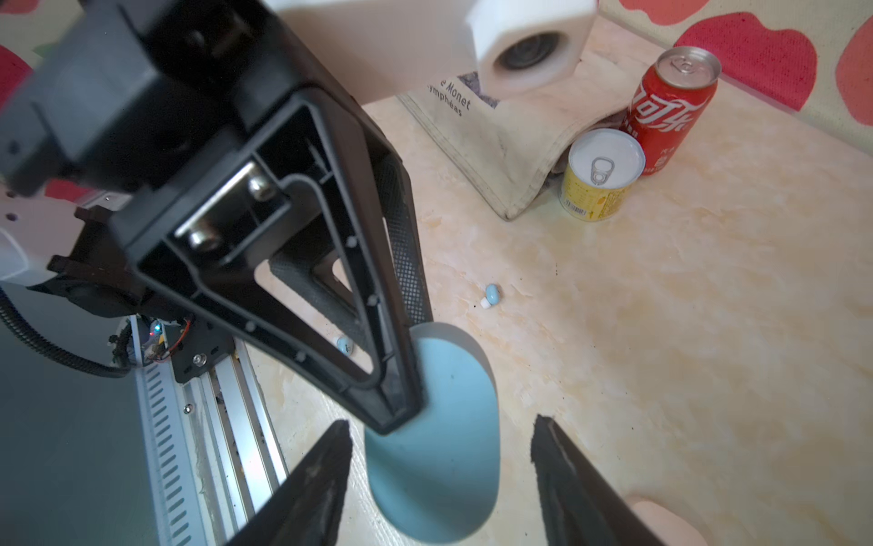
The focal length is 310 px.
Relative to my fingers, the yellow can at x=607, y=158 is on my right.
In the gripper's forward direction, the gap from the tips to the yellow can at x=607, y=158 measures 27.5 centimetres.
